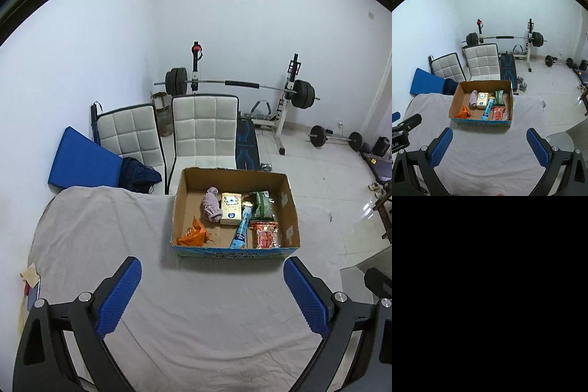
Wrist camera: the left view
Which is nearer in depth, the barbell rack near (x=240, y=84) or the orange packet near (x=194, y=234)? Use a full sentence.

Of the barbell rack near (x=240, y=84) and the orange packet near (x=194, y=234), the lower depth value goes to the orange packet.

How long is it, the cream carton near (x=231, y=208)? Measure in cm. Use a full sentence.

Along its longest axis, the cream carton near (x=231, y=208) measures 10.4 cm.

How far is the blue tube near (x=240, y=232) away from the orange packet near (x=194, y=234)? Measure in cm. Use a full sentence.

Measured point to point, the blue tube near (x=240, y=232) and the orange packet near (x=194, y=234) are 14.0 cm apart.

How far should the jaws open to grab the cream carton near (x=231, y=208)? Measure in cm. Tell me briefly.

Edge to edge, the cream carton near (x=231, y=208) spans 6.3 cm.

